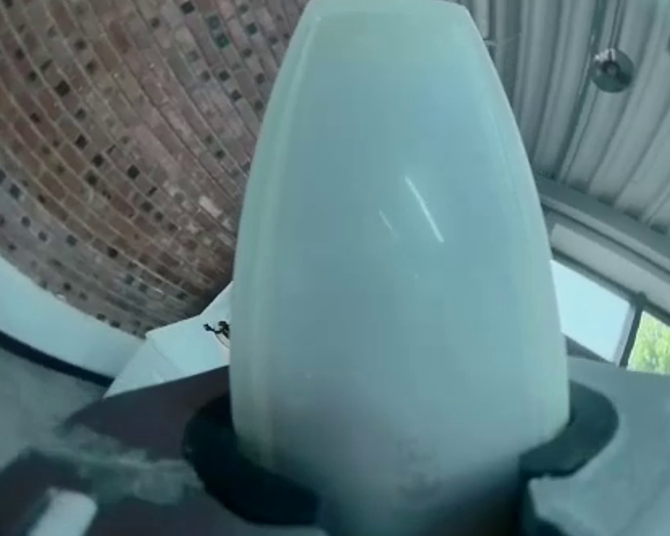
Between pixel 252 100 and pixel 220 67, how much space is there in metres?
0.178

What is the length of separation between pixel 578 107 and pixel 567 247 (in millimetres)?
1057

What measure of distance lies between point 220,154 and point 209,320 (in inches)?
25.07

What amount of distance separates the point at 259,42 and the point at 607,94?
1.754 m

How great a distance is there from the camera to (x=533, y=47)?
70.0 cm

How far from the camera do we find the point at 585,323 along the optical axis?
47.13 inches

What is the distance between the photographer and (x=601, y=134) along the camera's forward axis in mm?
750

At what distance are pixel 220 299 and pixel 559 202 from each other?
6.845 feet

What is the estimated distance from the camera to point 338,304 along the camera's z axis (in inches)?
2.59

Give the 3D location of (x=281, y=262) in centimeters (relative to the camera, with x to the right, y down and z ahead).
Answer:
(-1.5, -0.1, 7.0)

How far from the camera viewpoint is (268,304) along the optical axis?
6.9 cm

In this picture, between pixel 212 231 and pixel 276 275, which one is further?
pixel 212 231

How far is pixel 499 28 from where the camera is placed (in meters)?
0.756

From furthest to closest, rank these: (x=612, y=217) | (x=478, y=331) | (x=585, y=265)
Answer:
(x=585, y=265) → (x=612, y=217) → (x=478, y=331)

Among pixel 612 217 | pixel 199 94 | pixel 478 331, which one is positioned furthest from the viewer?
pixel 612 217

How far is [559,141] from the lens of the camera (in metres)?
1.026

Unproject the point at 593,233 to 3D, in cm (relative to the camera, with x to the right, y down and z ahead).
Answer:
(177.0, -15.7, 109.3)

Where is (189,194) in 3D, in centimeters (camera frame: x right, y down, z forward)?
(-58.1, -26.2, 90.7)

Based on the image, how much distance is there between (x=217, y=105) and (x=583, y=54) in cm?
178.2

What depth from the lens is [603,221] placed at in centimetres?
99.6

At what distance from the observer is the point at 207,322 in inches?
37.12

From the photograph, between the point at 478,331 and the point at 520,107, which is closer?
the point at 478,331
